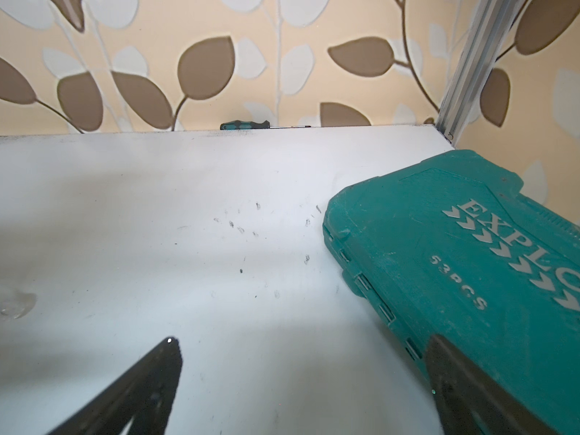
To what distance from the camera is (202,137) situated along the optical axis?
418 millimetres

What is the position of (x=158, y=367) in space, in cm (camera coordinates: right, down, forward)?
(-4.5, 4.8, 8.6)

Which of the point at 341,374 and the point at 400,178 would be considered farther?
the point at 400,178

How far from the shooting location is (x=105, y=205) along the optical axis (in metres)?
0.30

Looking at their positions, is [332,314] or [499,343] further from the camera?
[332,314]

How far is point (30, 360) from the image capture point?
184mm

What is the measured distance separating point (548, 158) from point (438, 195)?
20.0 centimetres

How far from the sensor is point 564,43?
0.26 meters

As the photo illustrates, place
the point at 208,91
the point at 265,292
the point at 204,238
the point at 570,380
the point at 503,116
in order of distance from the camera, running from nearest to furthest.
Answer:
the point at 570,380 → the point at 265,292 → the point at 204,238 → the point at 503,116 → the point at 208,91

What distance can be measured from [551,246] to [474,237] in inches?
2.03

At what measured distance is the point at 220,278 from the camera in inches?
8.87

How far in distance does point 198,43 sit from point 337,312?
1.334 feet

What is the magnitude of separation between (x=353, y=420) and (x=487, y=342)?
0.09 m

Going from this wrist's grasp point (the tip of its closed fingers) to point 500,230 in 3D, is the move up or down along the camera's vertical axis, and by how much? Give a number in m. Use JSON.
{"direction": "up", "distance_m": 0.039}

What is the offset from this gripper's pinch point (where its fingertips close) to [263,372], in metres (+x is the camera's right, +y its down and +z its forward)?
(-0.022, 0.053, 0.078)

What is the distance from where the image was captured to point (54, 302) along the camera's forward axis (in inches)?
8.41

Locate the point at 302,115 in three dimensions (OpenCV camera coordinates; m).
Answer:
(0.025, -0.181, 0.456)

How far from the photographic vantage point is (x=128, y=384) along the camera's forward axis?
7.3 centimetres

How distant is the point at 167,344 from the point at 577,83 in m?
0.43

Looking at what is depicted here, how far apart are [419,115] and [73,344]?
22.26 inches

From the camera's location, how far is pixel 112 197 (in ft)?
1.02

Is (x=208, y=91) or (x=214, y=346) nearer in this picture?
(x=214, y=346)

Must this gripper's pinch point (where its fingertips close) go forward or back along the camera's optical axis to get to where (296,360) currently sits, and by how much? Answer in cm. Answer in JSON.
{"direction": "forward", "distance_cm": 8.3}

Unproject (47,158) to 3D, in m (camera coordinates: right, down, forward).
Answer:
(-0.366, -0.084, 0.379)

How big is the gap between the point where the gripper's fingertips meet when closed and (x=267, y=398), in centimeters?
9.5

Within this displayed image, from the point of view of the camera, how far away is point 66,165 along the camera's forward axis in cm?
36.3

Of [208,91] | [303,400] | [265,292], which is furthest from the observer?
[208,91]
